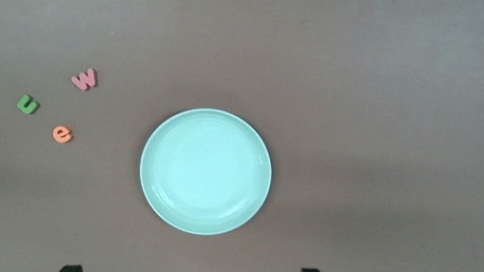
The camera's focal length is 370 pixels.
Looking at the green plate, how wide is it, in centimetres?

19.8 cm

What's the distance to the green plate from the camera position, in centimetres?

57.3 cm

